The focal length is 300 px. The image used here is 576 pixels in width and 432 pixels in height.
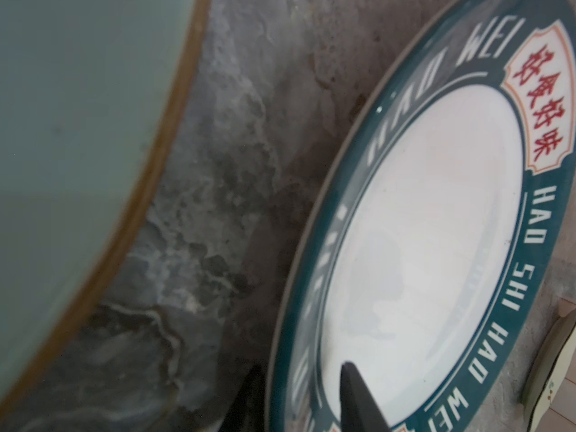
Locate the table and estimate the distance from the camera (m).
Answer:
[243, 117], 0.071 m

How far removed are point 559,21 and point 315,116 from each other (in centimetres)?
9.8

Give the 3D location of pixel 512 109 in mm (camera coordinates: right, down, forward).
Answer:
(97, -43, 125)

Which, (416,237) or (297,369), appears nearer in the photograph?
(297,369)

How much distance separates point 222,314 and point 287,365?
0.083ft

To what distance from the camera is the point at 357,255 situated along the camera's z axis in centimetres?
9.6

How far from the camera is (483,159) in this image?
12.8 cm

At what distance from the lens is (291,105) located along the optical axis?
0.077 meters

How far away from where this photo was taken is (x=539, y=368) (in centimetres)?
38.4

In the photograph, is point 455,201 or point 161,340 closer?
point 161,340

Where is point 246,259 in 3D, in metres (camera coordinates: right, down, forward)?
(-0.011, 0.011, 0.082)

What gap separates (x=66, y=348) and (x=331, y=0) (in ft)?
0.309

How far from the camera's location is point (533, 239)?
17.4 cm

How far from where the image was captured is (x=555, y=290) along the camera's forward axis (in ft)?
1.154

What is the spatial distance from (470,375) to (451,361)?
0.72 inches

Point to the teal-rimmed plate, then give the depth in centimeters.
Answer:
(421, 233), 11.5 centimeters

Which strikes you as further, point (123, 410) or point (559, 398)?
point (559, 398)

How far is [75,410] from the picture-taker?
68mm

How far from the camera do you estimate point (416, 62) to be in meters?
0.063
